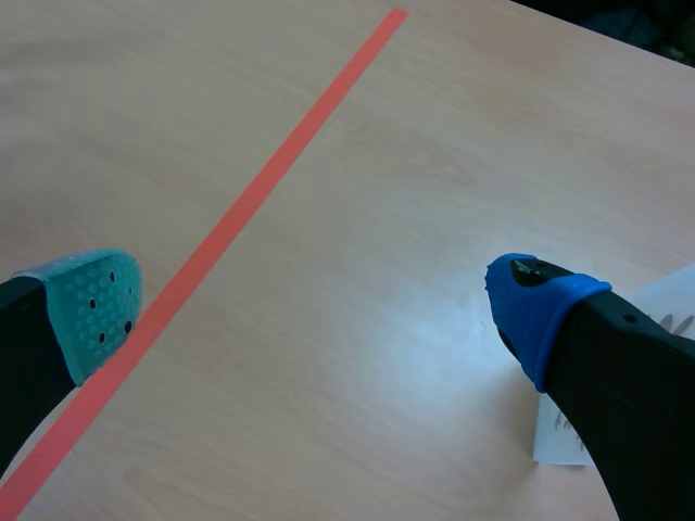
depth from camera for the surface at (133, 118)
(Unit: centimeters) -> About 39.7 centimeters from the camera.
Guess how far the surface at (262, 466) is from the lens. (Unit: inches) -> That's 10.9 inches.
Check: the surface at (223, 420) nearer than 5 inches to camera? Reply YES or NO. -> NO
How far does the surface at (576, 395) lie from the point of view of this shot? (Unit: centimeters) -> I'd estimate 8.2 centimeters.
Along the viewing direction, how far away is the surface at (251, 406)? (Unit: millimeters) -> 294 millimeters, roughly.
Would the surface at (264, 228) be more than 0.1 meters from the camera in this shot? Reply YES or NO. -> YES
